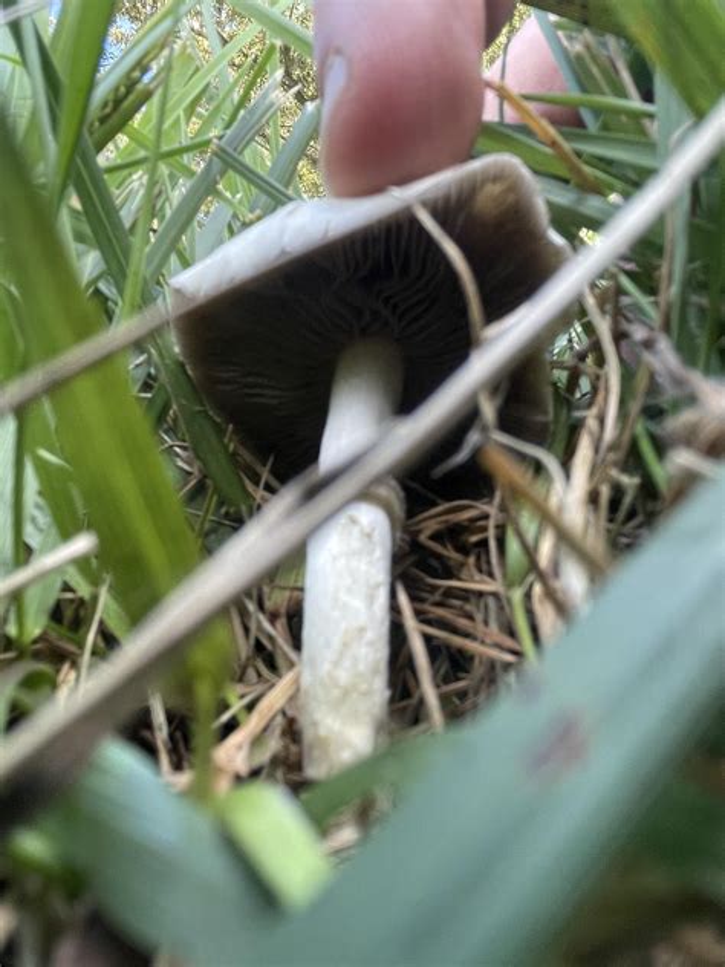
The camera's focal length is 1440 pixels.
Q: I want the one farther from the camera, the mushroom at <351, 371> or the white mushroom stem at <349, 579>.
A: the mushroom
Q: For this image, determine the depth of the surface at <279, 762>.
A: approximately 14.2 centimetres
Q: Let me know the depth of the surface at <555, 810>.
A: approximately 9.1 centimetres
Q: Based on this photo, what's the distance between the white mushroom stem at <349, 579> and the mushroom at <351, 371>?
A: approximately 4.2 centimetres
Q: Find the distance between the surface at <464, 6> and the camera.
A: approximately 16.7 centimetres
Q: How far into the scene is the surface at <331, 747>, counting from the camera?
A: approximately 13.9 centimetres
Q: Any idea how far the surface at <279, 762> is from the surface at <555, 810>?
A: approximately 5.5 centimetres
